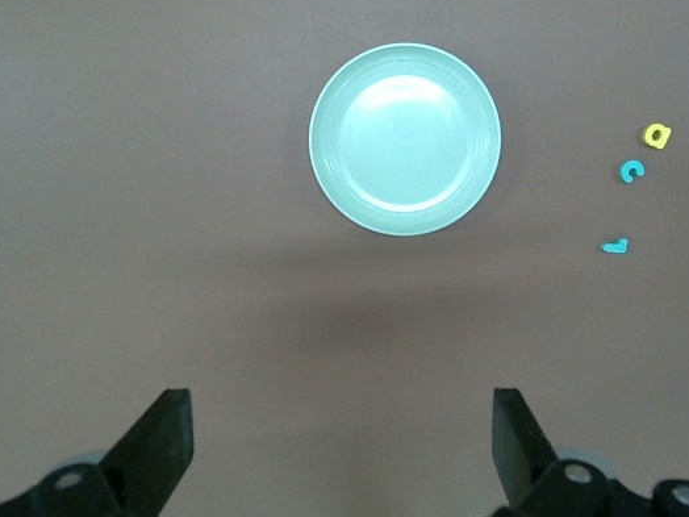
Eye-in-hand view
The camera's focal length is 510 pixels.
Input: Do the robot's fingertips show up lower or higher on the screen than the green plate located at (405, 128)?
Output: lower
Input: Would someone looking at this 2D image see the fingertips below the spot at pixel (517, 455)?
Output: no
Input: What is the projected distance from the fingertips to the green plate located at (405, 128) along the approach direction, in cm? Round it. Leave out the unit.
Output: 39
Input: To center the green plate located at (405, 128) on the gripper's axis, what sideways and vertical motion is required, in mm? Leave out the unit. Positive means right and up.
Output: 41, 112
